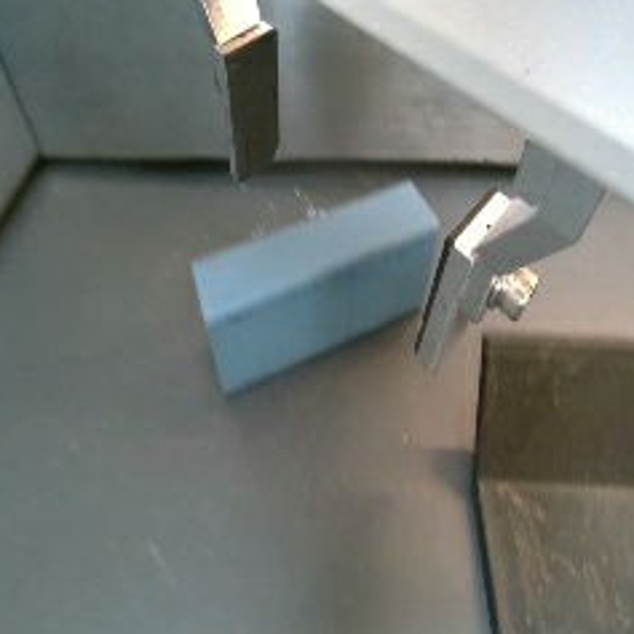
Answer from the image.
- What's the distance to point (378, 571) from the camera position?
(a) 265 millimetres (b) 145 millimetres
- (b) 145 millimetres
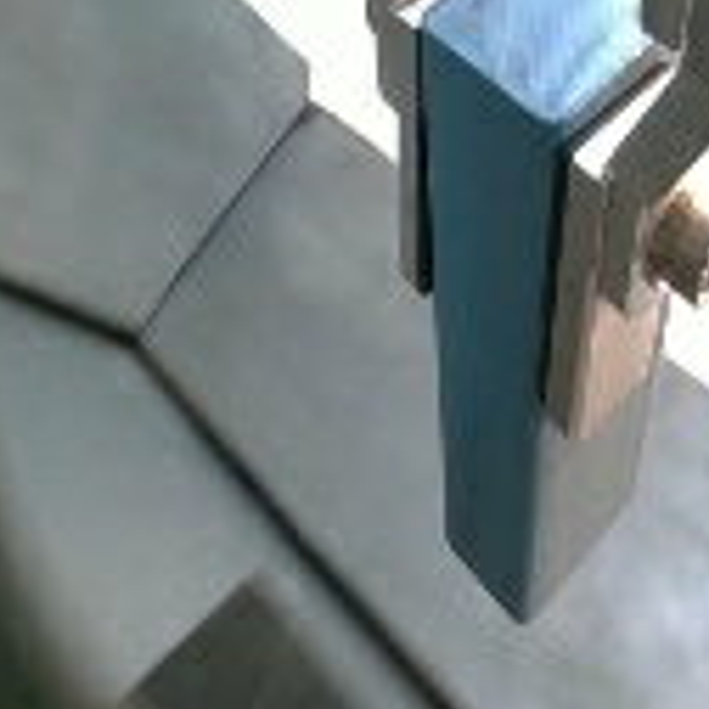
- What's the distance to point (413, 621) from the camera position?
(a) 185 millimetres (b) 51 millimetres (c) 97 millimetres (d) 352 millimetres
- (d) 352 millimetres
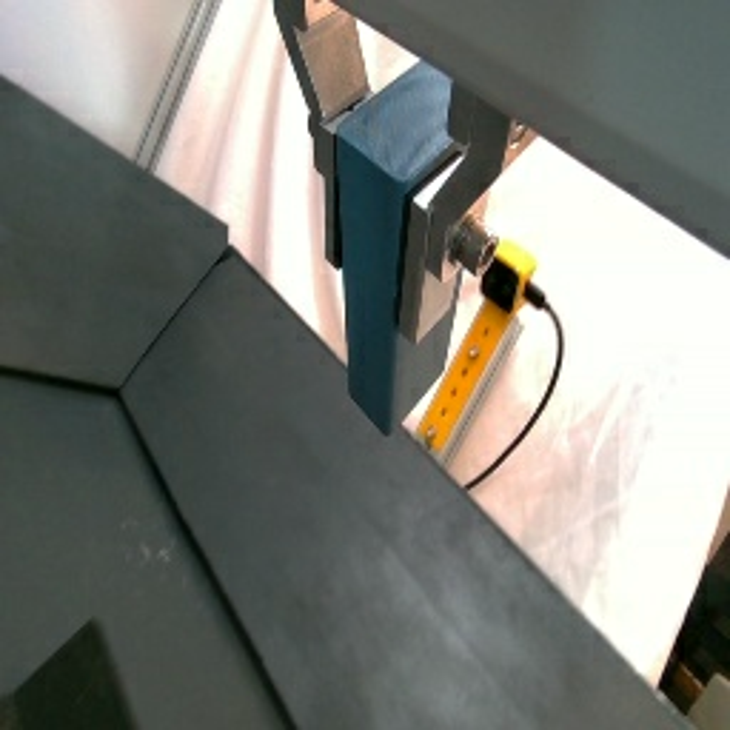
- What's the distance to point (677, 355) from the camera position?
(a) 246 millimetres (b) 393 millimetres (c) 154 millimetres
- (b) 393 millimetres
